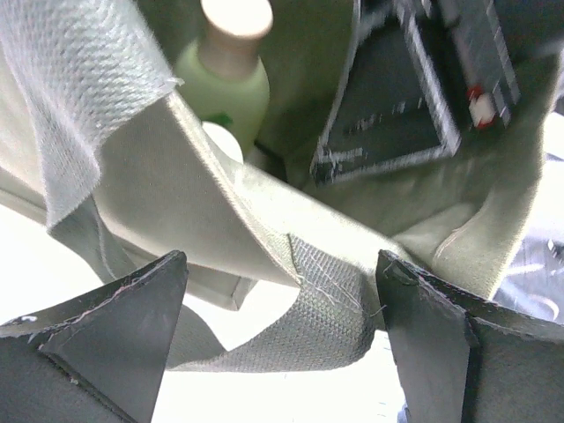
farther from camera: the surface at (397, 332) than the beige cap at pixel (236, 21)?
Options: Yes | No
No
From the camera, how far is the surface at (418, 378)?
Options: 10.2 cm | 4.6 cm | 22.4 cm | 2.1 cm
10.2 cm
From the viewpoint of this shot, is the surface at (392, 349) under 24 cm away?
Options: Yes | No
Yes
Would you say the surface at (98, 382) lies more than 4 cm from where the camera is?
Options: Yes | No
Yes
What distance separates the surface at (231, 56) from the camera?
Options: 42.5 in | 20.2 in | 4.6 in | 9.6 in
9.6 in
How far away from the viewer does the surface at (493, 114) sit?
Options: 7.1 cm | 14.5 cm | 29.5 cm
14.5 cm
